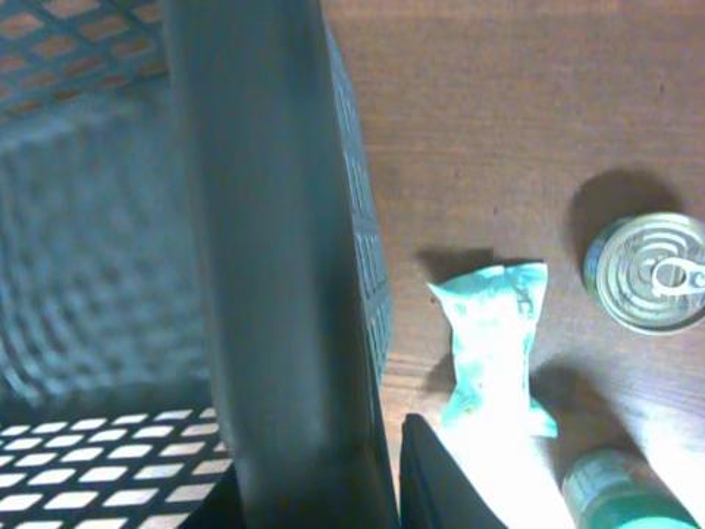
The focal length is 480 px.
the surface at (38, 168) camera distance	36.1 centimeters.
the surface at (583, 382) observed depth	34.5 centimeters.
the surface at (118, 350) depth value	36.6 centimeters.
